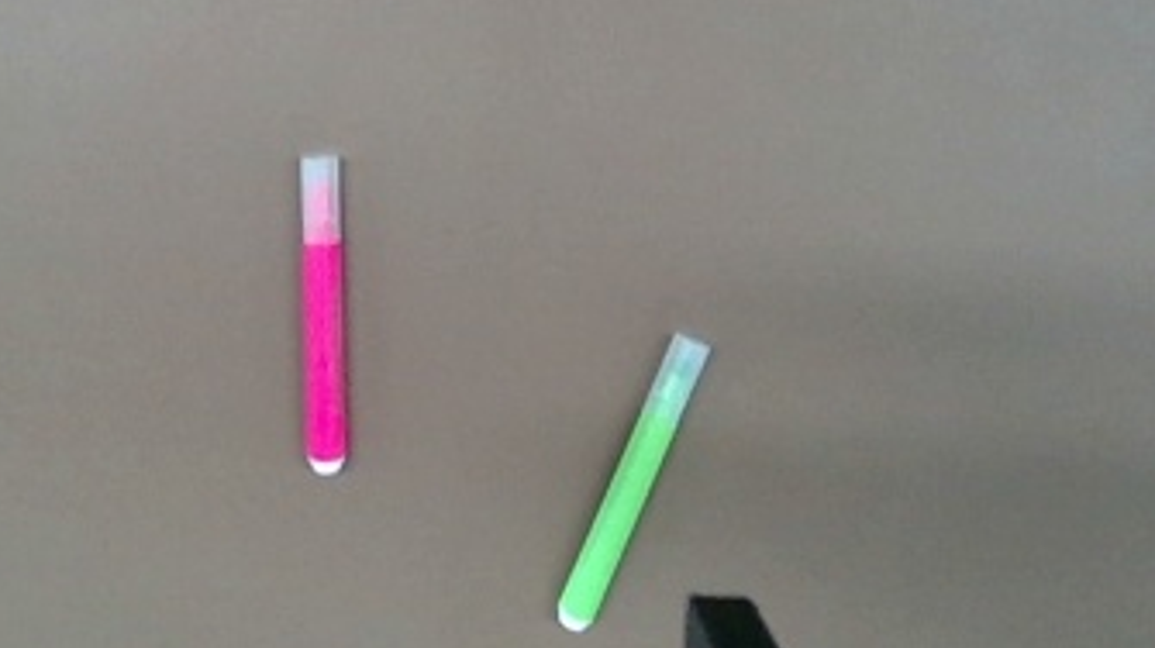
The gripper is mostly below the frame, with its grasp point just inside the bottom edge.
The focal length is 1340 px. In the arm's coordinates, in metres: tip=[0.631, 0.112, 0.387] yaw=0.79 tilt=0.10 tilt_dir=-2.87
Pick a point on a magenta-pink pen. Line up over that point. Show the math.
Magenta-pink pen: pixel (322, 170)
Going straight down, the gripper lands at: (438, 223)
Offset right in the picture: about -0.047 m
Offset up in the picture: about 0.022 m
Picture right, in the arm's axes = (cos(yaw), sin(yaw)) = (cos(0.79), sin(0.79)) = (0.704, 0.710)
Picture up, in the arm's axes = (-sin(yaw), cos(yaw)) = (-0.710, 0.704)
Move = offset right * picture right + offset up * picture up = -0.047 * (0.704, 0.710) + 0.022 * (-0.710, 0.704) = (-0.049, -0.018) m
New position = tip + move = (0.631, 0.112) + (-0.049, -0.018) = (0.582, 0.094) m
Length of the move = sqrt((-0.049)^2 + (-0.018)^2) = 0.052 m
Lined up to begin with (within 0.02 m)? 0.052 >= 0.02, so no
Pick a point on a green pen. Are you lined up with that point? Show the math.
Green pen: pixel (656, 422)
Going straight down, the gripper lands at: (438, 223)
Offset right in the picture: about 0.089 m
Offset up in the picture: about -0.081 m
Picture right, in the arm's axes = (cos(yaw), sin(yaw)) = (cos(0.79), sin(0.79)) = (0.704, 0.710)
Picture up, in the arm's axes = (-sin(yaw), cos(yaw)) = (-0.710, 0.704)
Move = offset right * picture right + offset up * picture up = 0.089 * (0.704, 0.710) + (-0.081) * (-0.710, 0.704) = (0.120, 0.006) m
New position = tip + move = (0.631, 0.112) + (0.120, 0.006) = (0.751, 0.118) m
Length of the move = sqrt(0.120^2 + 0.006^2) = 0.120 m
Lined up (within 0.02 m)? 0.120 >= 0.02, so no
